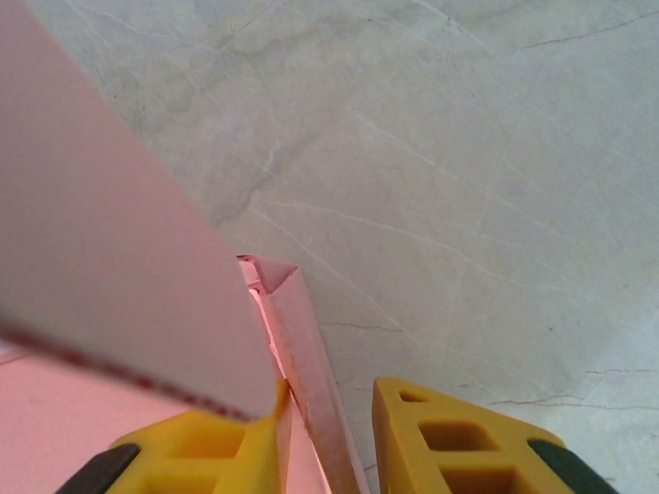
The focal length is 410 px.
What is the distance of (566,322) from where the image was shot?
0.363 feet

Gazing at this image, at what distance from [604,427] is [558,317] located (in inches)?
1.33

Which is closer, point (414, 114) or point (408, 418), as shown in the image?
point (408, 418)

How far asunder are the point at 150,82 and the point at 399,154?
72mm

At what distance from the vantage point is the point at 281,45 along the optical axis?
0.110 m

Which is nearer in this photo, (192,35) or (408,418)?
(408,418)

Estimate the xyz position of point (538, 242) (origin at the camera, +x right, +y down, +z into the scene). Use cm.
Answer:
(5.8, -0.2, 11.0)

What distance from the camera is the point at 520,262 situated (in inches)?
4.34

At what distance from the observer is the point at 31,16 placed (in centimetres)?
11.3

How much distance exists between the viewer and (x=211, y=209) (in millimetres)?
113

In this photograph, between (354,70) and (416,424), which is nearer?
(416,424)

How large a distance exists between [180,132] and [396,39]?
6.4 centimetres

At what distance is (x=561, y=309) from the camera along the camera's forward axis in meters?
0.110

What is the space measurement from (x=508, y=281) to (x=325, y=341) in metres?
0.053

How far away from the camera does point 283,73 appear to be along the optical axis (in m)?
0.110

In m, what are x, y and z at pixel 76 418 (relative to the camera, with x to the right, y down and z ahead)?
(-0.074, 0.051, 0.120)

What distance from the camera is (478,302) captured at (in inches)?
4.38
